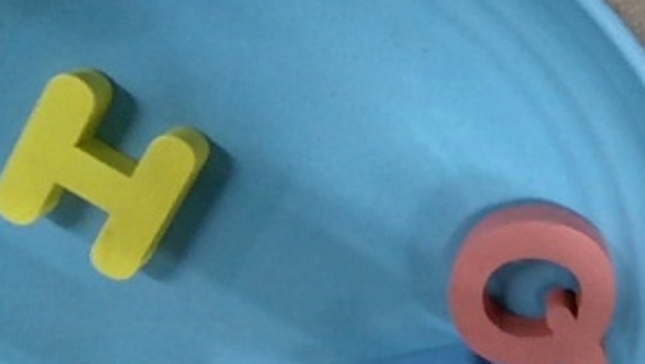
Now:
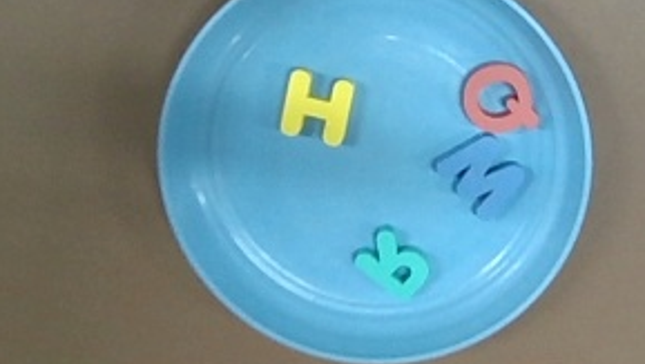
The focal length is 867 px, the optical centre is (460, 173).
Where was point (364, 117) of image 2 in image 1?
[209, 231]
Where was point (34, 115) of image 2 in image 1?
out of view
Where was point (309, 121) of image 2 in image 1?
[69, 201]
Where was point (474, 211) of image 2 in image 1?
out of view
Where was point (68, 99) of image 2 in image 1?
out of view
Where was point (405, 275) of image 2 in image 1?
out of view
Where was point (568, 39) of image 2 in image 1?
out of view
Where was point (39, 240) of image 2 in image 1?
out of view
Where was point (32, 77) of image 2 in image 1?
out of view
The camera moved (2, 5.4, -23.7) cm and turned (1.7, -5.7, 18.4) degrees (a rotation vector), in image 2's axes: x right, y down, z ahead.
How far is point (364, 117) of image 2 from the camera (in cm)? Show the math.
Same point in image 1: (209, 231)
Lens distortion: small
Corrected for the turn = (209, 231) rotated by (-1.7, 5.7, -18.4) degrees = (332, 316)
Parallax in y = 316 − 117 = 199 px
Pixels from centre = 316 − 173 = 143 px
Depth = (focal length × move down − pixels from centre × move ahead) ÷ parallax = (867 × 5.4 − 143 × (-23.7)) ÷ 199 = (4681.8 − (-3389.1)) ÷ 199 = 8070.9 ÷ 199 = 40.6 cm
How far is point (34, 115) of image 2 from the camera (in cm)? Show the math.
Same point in image 1: out of view, so can't triangulate
Estimated depth ≈ 40.6 cm
